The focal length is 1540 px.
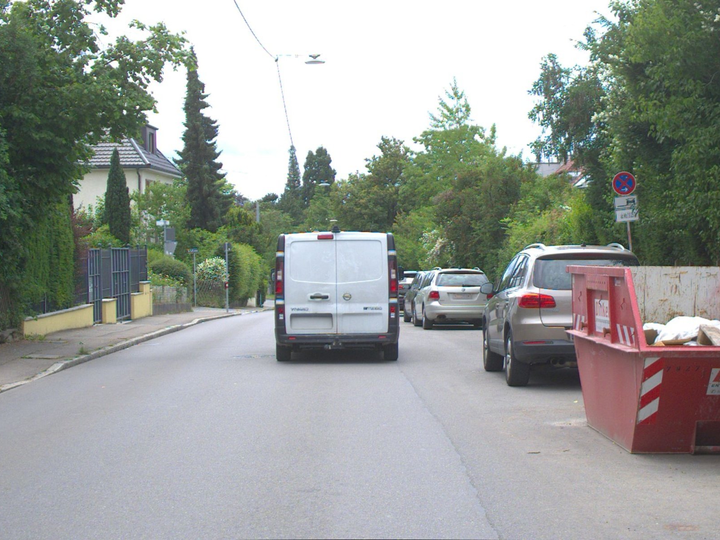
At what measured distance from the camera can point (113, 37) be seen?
2839cm

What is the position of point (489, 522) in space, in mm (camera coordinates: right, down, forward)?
(757, 1458, 8980)

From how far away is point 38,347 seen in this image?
2724 cm

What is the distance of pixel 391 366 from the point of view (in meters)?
22.3

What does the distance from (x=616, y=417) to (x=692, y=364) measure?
1.94 m

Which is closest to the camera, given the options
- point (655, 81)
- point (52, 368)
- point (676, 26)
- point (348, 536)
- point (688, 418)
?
point (348, 536)

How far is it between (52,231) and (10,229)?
3.25m

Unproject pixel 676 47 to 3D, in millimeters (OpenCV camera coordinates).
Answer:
(4426, -3088, 21541)

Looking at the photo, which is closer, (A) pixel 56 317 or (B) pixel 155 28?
(B) pixel 155 28

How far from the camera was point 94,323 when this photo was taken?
3624cm

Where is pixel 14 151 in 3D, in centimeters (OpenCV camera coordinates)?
(-547, -186, 2444)

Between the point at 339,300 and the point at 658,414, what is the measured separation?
10891 millimetres

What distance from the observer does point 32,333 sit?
1161 inches

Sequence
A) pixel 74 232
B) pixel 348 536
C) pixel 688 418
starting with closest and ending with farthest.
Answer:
pixel 348 536 < pixel 688 418 < pixel 74 232

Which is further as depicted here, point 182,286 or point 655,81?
point 182,286

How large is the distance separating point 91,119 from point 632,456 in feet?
58.0

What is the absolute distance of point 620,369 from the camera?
471 inches

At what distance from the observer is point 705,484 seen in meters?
10.4

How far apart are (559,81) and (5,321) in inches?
485

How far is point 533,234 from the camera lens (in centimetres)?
4730

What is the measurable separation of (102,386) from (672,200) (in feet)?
35.2

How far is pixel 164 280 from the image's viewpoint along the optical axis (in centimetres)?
5398
